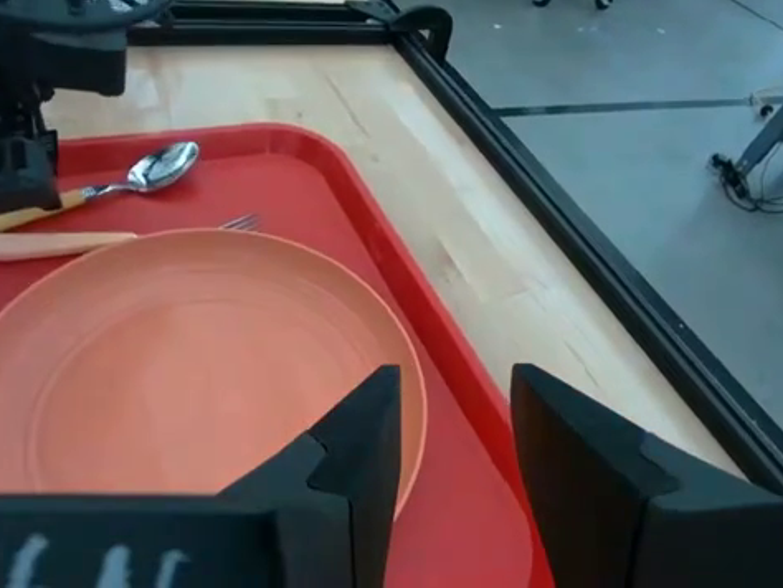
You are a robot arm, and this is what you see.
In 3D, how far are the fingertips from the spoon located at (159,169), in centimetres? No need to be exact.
39 cm from the fingertips.

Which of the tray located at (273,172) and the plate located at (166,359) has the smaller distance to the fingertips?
The plate is the closer one.

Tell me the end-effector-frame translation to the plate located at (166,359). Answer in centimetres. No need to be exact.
It's 15 cm left, 10 cm down and 19 cm forward in the gripper's frame.

